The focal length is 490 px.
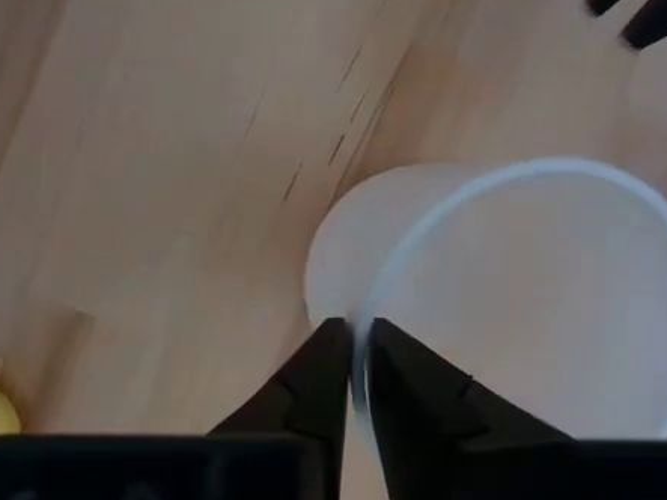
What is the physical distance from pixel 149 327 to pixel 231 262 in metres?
0.038

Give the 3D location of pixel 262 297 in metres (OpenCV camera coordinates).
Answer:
(-0.027, 0.018, 0.184)

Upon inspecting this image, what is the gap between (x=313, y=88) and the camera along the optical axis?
0.175 metres

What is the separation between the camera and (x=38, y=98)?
0.158 m

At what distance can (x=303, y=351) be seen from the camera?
0.085m

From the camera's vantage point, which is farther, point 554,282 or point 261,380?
point 261,380

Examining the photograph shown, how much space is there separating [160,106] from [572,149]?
0.525 ft

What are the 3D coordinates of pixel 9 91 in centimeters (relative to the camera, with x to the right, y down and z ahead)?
(-10.6, -5.2, 15.6)

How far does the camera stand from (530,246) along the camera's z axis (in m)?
0.145

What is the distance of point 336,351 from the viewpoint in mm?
85

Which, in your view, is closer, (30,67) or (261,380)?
(30,67)

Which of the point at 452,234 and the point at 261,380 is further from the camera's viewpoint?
the point at 261,380

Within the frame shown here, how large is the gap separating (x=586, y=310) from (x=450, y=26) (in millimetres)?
114

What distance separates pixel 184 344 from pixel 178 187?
0.058 meters

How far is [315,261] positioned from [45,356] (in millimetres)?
103

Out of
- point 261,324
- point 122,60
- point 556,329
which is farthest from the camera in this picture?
point 261,324

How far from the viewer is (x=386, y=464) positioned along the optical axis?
0.290ft

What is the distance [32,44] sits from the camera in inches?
6.12

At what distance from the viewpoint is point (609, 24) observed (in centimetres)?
19.4

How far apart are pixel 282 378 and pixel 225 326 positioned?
0.114m

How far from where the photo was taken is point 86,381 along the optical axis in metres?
0.175

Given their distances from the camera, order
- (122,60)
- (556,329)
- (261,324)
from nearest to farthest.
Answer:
(556,329) → (122,60) → (261,324)

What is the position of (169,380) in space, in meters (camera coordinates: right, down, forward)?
(-0.062, 0.049, 0.181)
